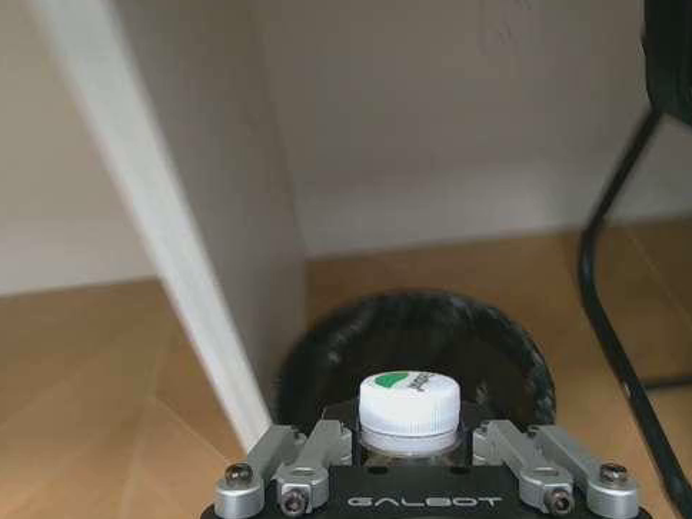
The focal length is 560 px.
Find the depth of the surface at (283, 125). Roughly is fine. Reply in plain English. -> Relative to the camera, the surface at (283, 125) sits at a depth of 828 millimeters.
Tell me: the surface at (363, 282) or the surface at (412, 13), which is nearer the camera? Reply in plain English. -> Between the surface at (363, 282) and the surface at (412, 13), the lens is nearest to the surface at (412, 13).
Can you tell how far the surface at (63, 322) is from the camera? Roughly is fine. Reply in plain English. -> The surface at (63, 322) has a depth from the camera of 943 millimeters.
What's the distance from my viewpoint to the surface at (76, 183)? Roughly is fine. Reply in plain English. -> The z-distance from the camera to the surface at (76, 183) is 882 millimeters.
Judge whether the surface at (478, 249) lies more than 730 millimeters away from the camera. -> yes
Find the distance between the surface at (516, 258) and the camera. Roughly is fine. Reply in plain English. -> Measured from the camera, the surface at (516, 258) is 919 millimeters away.
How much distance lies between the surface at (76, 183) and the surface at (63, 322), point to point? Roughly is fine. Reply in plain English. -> The 3D distance between the surface at (76, 183) and the surface at (63, 322) comes to 234 millimeters.
